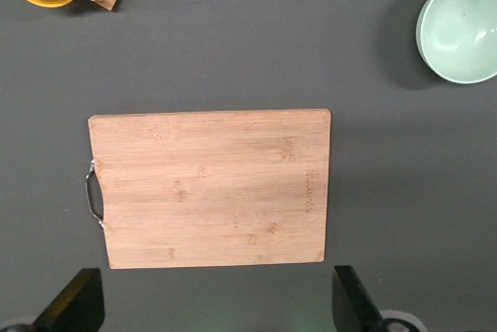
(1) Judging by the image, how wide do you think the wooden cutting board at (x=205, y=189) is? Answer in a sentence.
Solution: I'd say 32.5cm.
